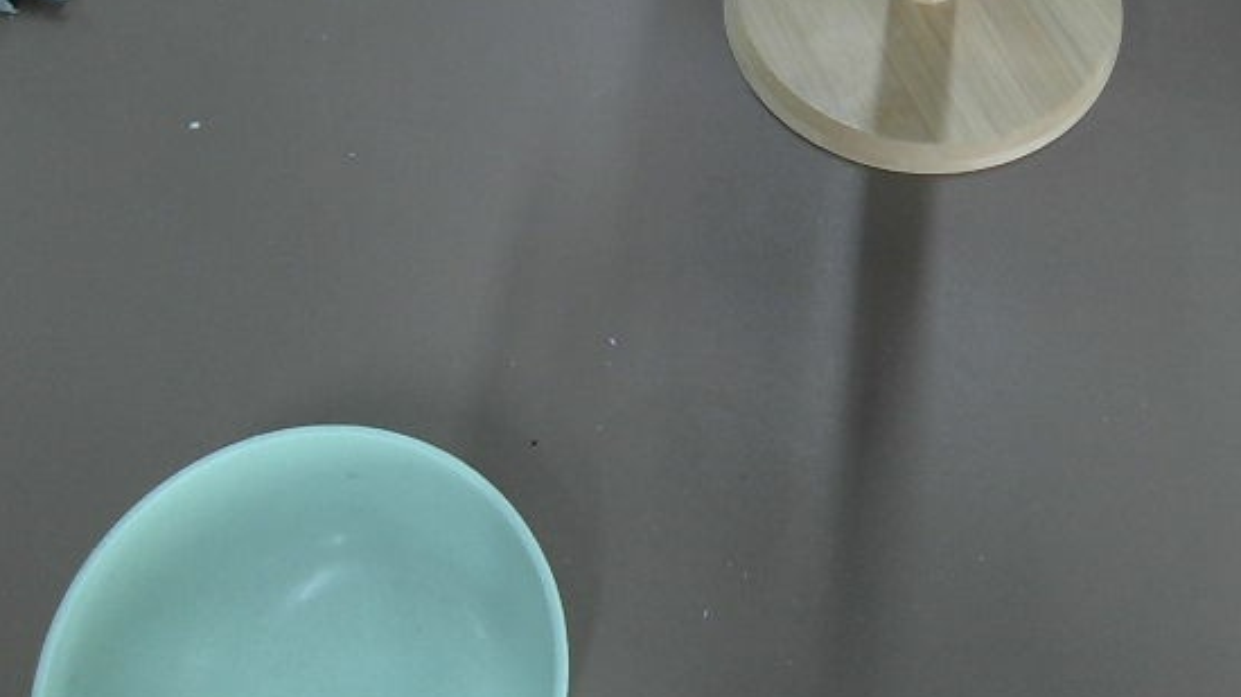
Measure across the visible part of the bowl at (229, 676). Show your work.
Physical size ≈ 13.3 cm
Edges: (37, 676), (565, 676)
Size in the image = 565 − 37 = 528 px
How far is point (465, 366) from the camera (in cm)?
35.3
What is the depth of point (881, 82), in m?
0.378
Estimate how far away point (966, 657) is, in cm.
31.6
